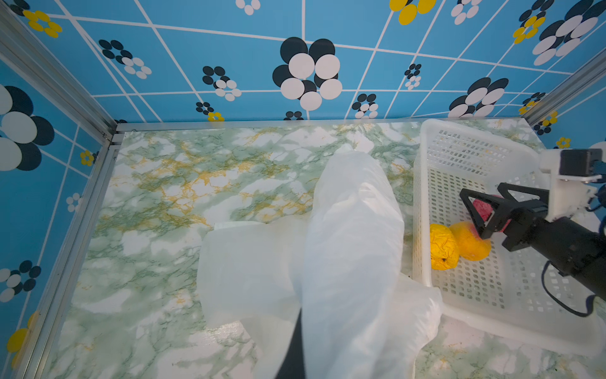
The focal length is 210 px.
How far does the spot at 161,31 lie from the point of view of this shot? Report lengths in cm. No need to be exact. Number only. 36
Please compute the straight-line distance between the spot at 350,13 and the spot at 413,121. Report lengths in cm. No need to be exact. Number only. 33
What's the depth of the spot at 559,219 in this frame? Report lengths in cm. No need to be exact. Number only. 28
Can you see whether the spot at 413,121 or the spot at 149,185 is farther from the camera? spot at 413,121
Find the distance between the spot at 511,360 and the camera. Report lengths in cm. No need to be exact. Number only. 36
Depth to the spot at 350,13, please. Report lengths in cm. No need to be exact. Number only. 38
